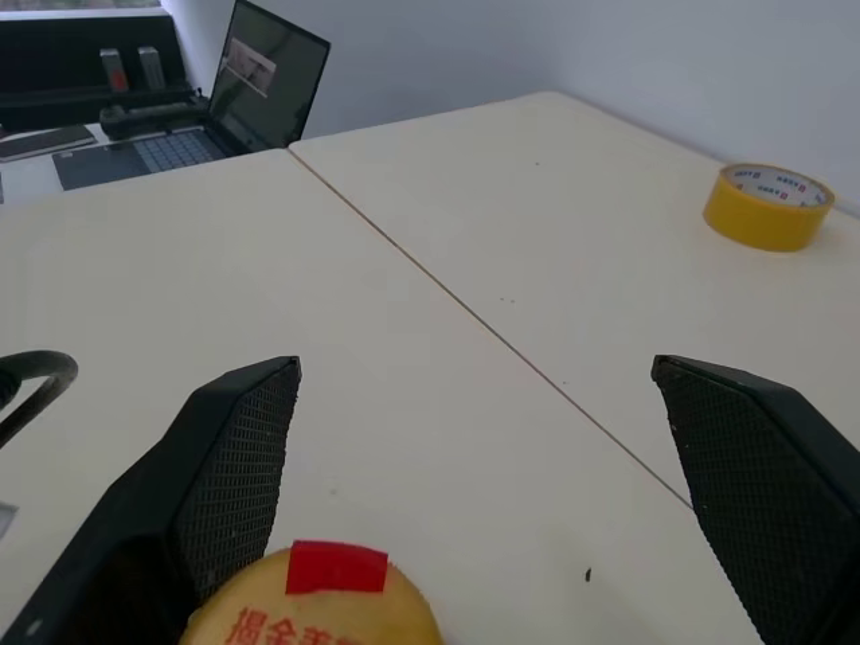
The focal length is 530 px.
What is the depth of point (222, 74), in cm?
91.0
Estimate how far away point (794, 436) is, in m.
0.068
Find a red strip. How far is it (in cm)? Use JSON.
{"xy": [320, 565], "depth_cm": 6.3}
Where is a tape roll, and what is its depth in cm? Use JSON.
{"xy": [766, 207], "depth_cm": 41.5}
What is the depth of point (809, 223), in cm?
41.7
